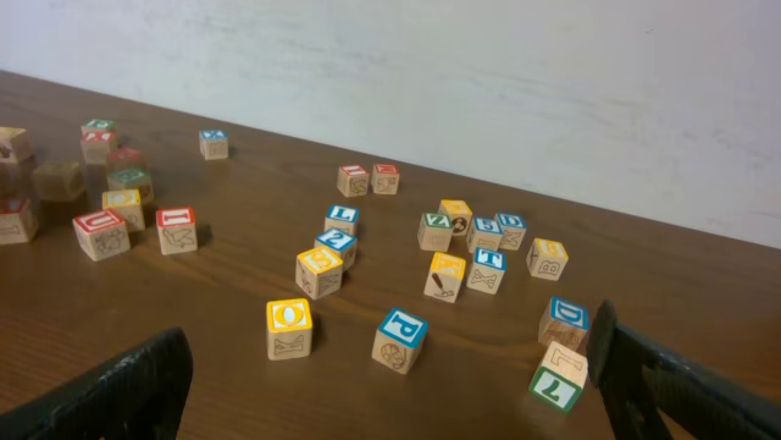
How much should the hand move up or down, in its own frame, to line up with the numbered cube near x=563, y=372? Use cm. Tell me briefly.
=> Go 14.4 cm down.
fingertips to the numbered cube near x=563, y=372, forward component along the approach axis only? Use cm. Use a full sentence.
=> Depth-wise, along the approach, the numbered cube near x=563, y=372 lies in front of the fingers by 13.8 cm.
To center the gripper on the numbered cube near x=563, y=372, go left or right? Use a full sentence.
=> Relative to the gripper, the numbered cube near x=563, y=372 is on the right.
